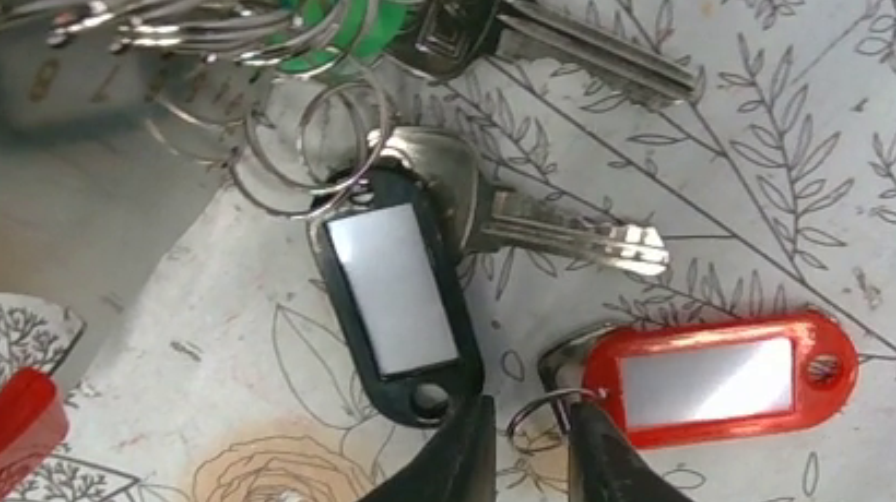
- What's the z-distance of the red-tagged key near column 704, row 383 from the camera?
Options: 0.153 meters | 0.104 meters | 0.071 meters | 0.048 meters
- 0.153 meters
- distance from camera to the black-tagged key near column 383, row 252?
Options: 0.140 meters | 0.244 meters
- 0.140 meters
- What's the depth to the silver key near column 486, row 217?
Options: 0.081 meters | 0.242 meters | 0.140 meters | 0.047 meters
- 0.140 meters
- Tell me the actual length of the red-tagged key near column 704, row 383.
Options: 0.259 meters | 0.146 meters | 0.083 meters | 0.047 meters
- 0.047 meters
